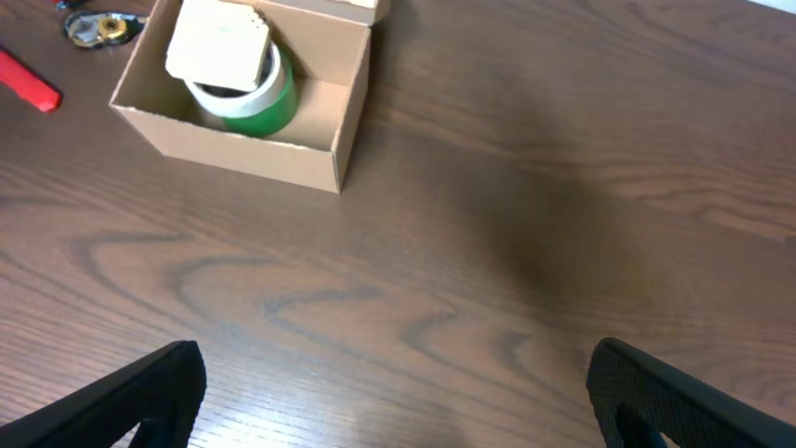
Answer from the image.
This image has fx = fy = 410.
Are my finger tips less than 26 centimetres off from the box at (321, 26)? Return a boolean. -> False
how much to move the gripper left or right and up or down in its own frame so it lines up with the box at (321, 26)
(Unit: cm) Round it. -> You'd move 7 centimetres left and 8 centimetres up.
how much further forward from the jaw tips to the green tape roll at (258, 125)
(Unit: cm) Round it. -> Around 33 centimetres to go.
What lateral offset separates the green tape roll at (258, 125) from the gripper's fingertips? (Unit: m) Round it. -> Roughly 0.14 metres left.
